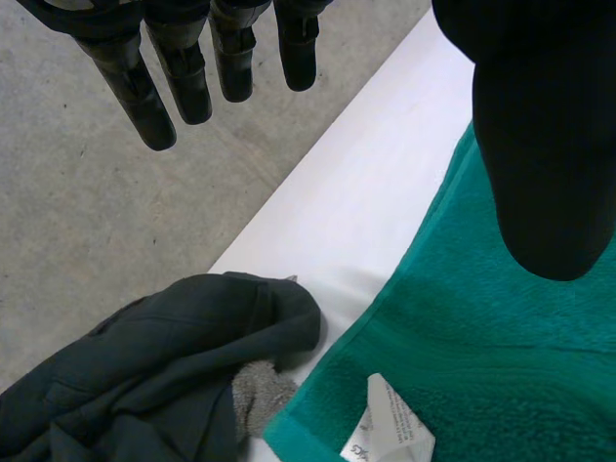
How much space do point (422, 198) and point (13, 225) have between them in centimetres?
54.8

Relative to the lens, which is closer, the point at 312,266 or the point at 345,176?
the point at 312,266

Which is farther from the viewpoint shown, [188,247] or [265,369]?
[188,247]

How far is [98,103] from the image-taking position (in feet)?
1.857

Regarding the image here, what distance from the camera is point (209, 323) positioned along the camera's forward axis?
0.889ft

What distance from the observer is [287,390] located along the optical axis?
26.4cm

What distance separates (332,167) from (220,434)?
0.394m

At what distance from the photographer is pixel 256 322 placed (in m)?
0.296

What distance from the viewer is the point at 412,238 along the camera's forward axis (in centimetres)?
30.9

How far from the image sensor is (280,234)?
0.521 m

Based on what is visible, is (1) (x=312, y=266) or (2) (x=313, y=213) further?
(2) (x=313, y=213)

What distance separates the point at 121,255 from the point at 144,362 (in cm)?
39.0

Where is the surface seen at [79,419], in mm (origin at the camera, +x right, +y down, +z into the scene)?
(-146, 120, 242)

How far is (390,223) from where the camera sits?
34.6 cm

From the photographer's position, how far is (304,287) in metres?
0.377

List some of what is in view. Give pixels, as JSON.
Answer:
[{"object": "small white care label", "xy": [393, 429]}]

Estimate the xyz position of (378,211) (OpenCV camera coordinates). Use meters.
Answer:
(0.069, -0.019, 0.374)

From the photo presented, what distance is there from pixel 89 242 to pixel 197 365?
41.1cm
